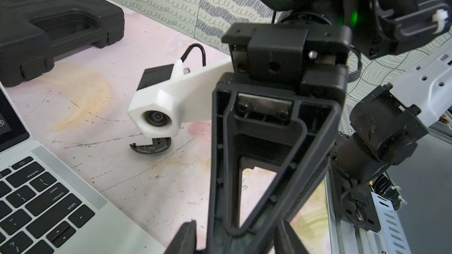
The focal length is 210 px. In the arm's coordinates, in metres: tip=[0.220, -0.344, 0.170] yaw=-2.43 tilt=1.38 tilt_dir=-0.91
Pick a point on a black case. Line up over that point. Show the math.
Black case: pixel (31, 17)
Going straight down, the gripper lands at: (235, 233)
Offset right in the picture: about -0.294 m
Offset up in the picture: about 0.287 m
Picture right, in the arm's axes = (cos(yaw), sin(yaw)) = (cos(-2.43), sin(-2.43)) = (-0.757, -0.653)
Picture up, in the arm's axes = (-sin(yaw), cos(yaw)) = (0.653, -0.757)
Move = offset right * picture right + offset up * picture up = -0.294 * (-0.757, -0.653) + 0.287 * (0.653, -0.757) = (0.410, -0.025) m
Goal = tip + move = (0.220, -0.344) + (0.410, -0.025) = (0.630, -0.369) m
Length of the move = sqrt(0.410^2 + (-0.025)^2) = 0.411 m
Lined up already (within 0.02 m)? 0.411 >= 0.02, so no
